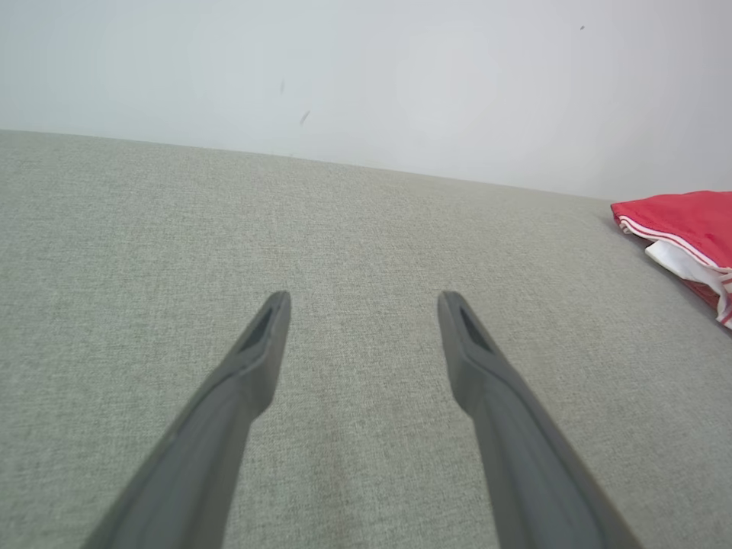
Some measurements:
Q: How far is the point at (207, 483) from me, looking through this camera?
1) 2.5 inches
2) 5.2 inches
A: 1)
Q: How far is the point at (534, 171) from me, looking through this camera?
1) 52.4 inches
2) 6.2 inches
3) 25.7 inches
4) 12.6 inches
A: 3)
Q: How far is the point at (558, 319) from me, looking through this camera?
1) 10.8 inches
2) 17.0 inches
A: 1)
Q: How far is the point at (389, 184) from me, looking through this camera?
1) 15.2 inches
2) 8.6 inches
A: 1)
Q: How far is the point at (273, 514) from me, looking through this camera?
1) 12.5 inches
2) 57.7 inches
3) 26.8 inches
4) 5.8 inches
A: 4)
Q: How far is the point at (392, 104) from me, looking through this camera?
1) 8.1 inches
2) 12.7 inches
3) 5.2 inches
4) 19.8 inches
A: 4)
